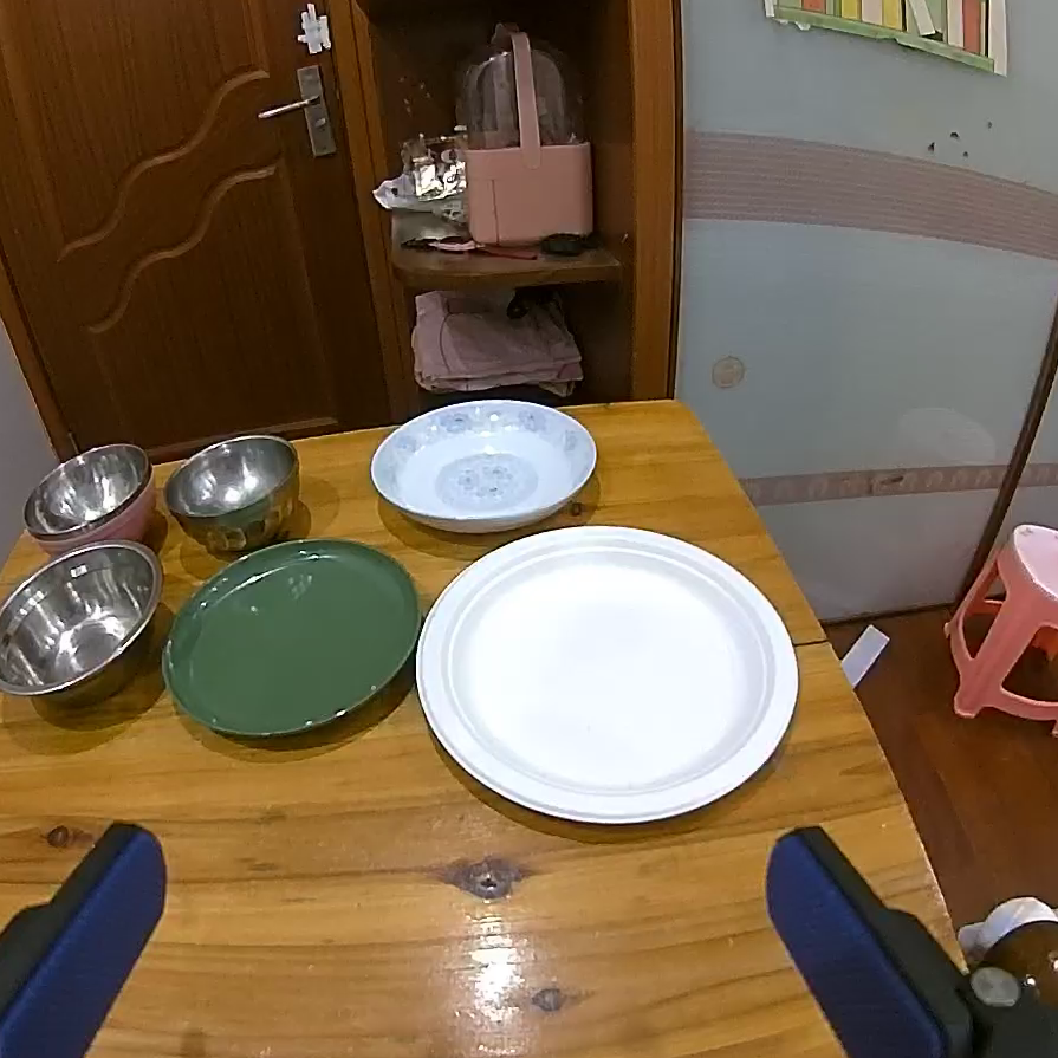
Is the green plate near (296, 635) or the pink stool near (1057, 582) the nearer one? The green plate.
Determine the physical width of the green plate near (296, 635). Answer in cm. 18 cm.
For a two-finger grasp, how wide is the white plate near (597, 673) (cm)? 23 cm.
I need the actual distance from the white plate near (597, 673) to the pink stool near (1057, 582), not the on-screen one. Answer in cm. 106 cm.
